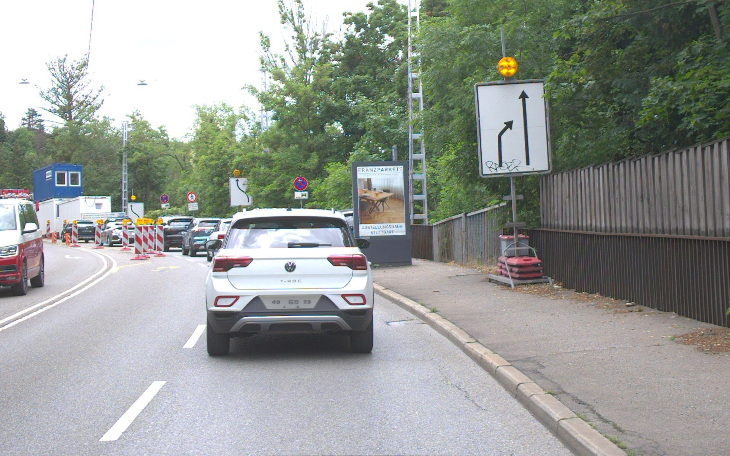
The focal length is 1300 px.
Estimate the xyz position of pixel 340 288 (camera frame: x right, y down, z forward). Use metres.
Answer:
(-0.22, 0.64, 12.89)

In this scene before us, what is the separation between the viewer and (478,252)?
30.2 meters

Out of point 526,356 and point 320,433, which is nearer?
point 320,433

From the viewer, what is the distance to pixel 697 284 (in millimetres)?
14909

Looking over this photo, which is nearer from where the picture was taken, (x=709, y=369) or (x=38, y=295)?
(x=709, y=369)

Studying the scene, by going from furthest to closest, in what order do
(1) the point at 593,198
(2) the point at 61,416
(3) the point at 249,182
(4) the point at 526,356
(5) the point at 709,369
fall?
(3) the point at 249,182
(1) the point at 593,198
(4) the point at 526,356
(5) the point at 709,369
(2) the point at 61,416

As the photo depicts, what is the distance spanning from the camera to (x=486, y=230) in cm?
2939

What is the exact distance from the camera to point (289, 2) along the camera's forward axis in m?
68.9

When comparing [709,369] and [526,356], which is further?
[526,356]

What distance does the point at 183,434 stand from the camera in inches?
349

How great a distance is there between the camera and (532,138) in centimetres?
2239

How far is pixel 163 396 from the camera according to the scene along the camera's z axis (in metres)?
10.7

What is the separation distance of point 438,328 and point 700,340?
15.9 feet

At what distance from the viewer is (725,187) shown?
13995 millimetres

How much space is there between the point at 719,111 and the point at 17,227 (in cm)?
1460

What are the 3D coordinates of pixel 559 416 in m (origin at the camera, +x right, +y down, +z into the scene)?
(1.35, 1.32, 8.93)

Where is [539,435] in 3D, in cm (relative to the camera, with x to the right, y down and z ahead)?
(120, 142, 881)

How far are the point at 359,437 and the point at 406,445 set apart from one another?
386 millimetres

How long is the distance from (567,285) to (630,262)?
353cm

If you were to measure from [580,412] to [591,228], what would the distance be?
37.9 ft

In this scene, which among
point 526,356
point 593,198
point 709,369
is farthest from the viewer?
point 593,198

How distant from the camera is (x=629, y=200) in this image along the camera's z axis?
18.0 meters

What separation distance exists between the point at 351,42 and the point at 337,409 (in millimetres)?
61108
